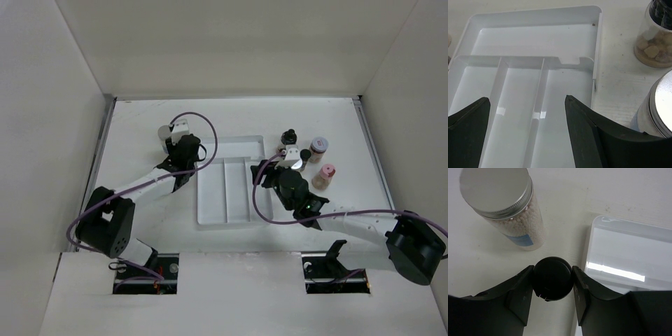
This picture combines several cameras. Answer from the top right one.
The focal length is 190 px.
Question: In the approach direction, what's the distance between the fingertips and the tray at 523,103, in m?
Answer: 0.085 meters

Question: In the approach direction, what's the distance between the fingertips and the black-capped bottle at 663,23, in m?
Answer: 0.093 meters

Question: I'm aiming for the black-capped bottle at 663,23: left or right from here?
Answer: right

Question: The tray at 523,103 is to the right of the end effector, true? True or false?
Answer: false

